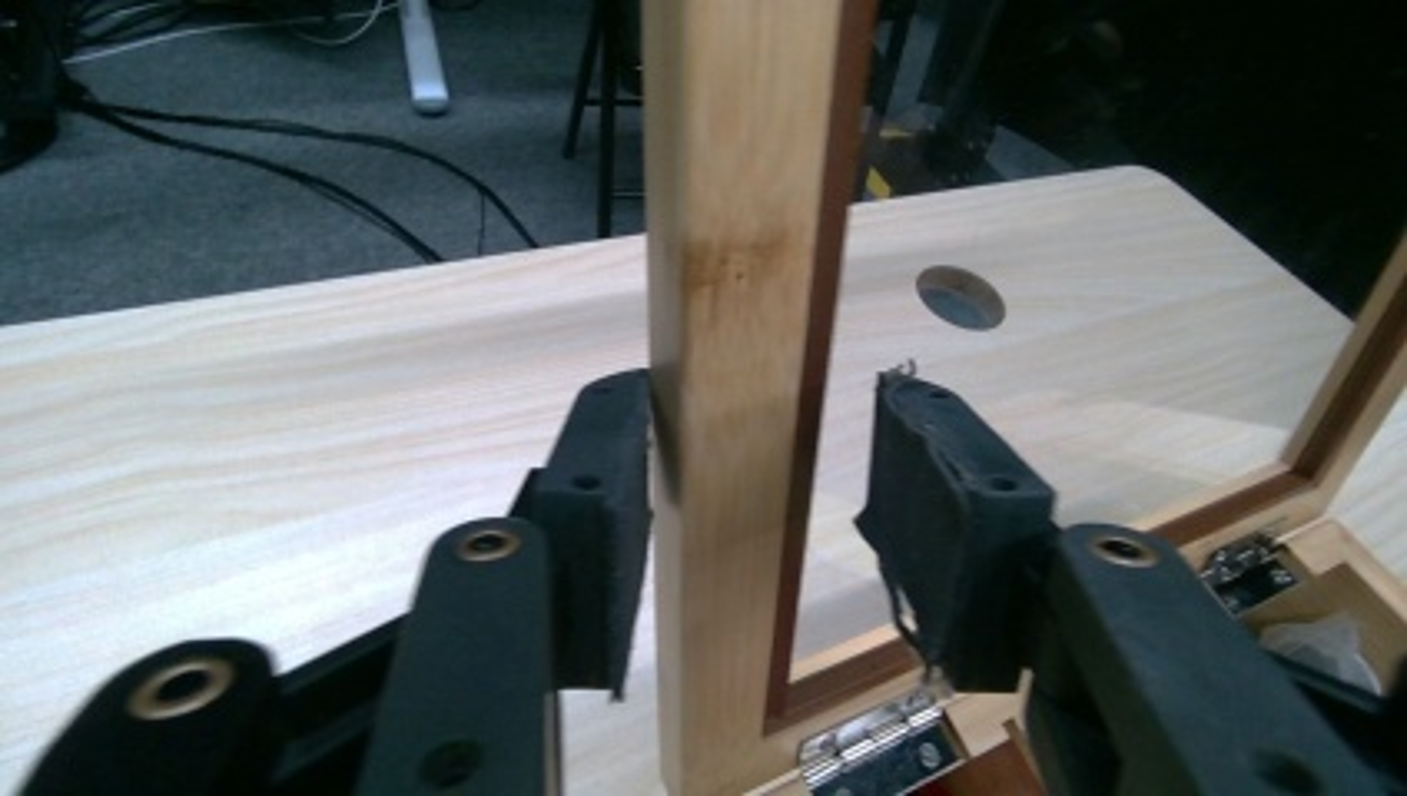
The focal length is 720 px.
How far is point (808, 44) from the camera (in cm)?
7.5
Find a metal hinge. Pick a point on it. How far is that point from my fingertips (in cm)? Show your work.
Where the fingertips would meet: at (764, 446), depth ≈ 11.4 cm
Metal hinge: at (1249, 575), depth ≈ 21.3 cm
Forward = object depth - fingertip depth = 21.3 - 11.4 = 9.9 cm
Right of the fingertips ≈ 15.3 cm
Down from the fingertips ≈ 4.5 cm
Straight-line distance = √(forward² + right² + down²) = √(9.9² + 15.3² + 4.5²) = 18.8 cm
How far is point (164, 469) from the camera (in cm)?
24.9
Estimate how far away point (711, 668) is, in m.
0.12
